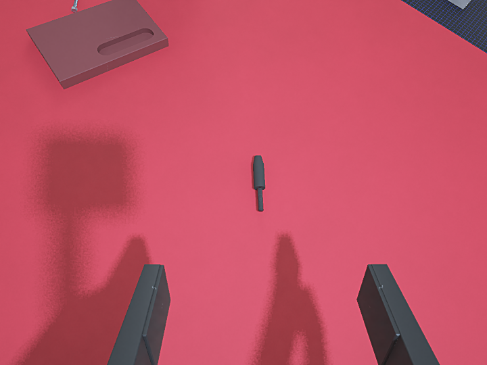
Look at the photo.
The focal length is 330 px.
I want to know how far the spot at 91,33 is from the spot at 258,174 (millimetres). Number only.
190
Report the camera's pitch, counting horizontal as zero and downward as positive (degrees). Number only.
64
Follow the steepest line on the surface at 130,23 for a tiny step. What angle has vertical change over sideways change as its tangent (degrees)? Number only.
0
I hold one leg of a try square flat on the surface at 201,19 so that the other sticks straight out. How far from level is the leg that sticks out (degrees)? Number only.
90
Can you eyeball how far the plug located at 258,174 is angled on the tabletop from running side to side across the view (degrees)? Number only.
88
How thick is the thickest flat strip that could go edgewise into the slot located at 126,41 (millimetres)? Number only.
14
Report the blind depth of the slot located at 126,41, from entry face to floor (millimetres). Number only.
5
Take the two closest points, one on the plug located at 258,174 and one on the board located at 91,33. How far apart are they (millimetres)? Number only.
135
